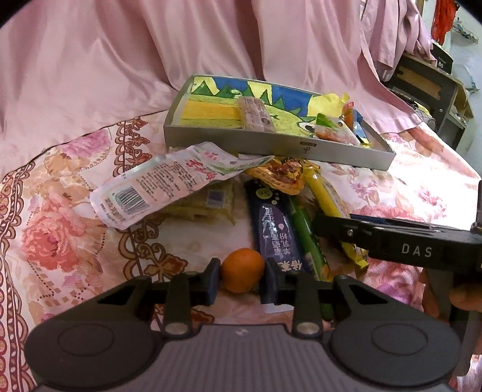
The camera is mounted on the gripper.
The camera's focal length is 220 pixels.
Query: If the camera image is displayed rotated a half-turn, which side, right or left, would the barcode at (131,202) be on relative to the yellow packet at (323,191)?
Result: right
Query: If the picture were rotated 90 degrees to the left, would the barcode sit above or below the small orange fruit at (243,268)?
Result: below
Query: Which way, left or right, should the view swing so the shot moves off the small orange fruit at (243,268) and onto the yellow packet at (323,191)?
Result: right
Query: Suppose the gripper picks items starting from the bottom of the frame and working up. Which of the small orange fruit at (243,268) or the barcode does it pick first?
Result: the small orange fruit
